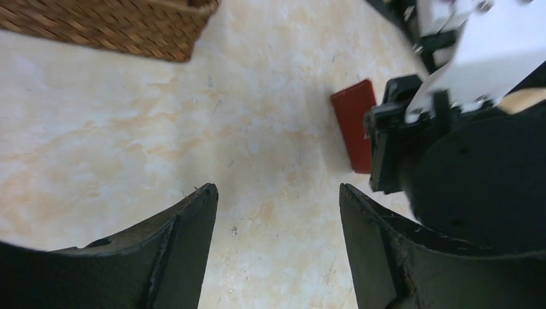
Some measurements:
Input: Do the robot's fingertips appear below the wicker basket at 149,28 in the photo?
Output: yes
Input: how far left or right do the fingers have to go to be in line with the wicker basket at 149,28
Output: 3.7 in left
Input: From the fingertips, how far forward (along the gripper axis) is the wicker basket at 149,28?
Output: 4.6 in
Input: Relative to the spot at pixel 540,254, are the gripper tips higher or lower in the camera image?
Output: higher
